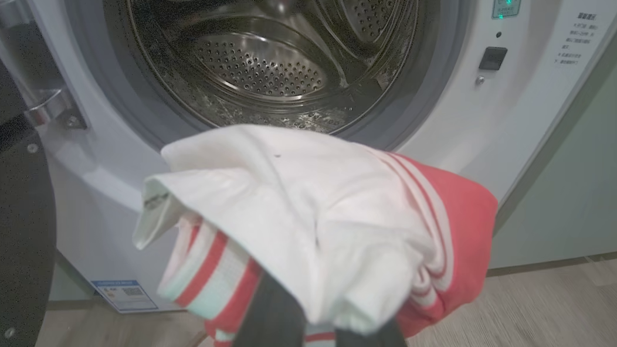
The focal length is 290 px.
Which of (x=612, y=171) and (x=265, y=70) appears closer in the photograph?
(x=612, y=171)

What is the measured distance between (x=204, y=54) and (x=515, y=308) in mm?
818

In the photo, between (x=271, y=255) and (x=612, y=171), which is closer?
(x=271, y=255)

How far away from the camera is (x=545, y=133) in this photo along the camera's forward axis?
12.60 inches

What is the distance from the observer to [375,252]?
7.1 cm

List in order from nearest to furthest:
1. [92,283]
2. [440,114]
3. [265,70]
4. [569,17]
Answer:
[569,17], [440,114], [92,283], [265,70]

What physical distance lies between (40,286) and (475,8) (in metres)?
0.459

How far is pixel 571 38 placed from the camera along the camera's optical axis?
9.15 inches

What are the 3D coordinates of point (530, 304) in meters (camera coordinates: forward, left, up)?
(0.580, -0.465, -0.277)

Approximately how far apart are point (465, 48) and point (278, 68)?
0.439 meters

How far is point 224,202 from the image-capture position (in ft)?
0.272

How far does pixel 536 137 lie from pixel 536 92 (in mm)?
66

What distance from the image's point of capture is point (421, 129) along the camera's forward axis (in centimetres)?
31.9

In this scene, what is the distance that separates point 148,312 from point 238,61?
19.82 inches

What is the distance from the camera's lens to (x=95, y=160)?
0.313 meters

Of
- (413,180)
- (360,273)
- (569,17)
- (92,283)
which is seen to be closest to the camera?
(360,273)

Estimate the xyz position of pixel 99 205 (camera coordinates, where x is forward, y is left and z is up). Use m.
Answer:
(0.340, 0.237, -0.036)

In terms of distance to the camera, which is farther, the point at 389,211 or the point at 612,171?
the point at 612,171

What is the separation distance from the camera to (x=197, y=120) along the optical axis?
367 millimetres

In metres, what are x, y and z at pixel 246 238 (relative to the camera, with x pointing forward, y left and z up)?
(0.076, 0.016, -0.016)

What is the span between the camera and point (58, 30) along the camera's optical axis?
22.5 cm

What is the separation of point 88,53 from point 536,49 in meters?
0.392

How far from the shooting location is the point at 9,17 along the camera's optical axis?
0.674ft
